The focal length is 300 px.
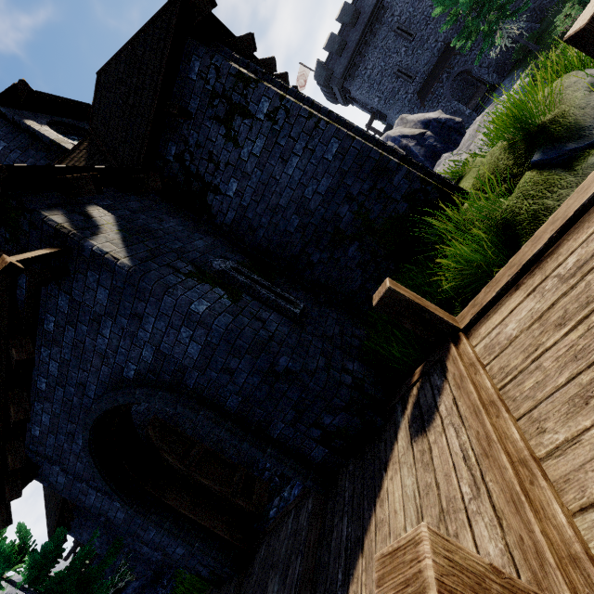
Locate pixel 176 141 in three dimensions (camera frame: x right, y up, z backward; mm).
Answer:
(-2490, 3220, -6152)

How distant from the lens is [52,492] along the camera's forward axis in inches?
535

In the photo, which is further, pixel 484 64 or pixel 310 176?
pixel 484 64

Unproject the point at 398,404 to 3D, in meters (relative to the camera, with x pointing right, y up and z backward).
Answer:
(1.32, -1.39, -3.86)

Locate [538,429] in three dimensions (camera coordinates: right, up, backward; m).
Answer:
(1.73, -0.95, -2.13)

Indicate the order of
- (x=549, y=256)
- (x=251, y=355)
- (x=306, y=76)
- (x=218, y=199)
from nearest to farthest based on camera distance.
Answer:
(x=549, y=256)
(x=251, y=355)
(x=218, y=199)
(x=306, y=76)

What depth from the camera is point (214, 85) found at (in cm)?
560

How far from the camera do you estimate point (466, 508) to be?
216cm

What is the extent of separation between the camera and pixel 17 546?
1115 centimetres

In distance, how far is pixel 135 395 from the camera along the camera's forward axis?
4480 millimetres

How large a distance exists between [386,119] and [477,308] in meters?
41.1

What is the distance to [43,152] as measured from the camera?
8203 millimetres

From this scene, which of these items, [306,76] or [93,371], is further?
[306,76]

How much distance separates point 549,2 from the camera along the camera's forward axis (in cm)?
2788

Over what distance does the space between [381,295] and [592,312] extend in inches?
72.1

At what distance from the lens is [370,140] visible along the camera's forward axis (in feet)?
19.2

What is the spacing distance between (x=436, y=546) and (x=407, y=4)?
41.1 metres

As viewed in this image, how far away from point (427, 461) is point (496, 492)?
81 centimetres

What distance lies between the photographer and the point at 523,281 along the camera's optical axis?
314 centimetres

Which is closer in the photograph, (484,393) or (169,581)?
(484,393)

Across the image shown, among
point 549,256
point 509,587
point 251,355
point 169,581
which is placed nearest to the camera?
point 509,587

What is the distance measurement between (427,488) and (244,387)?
2496 mm

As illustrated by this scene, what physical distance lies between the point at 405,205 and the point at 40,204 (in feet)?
19.0
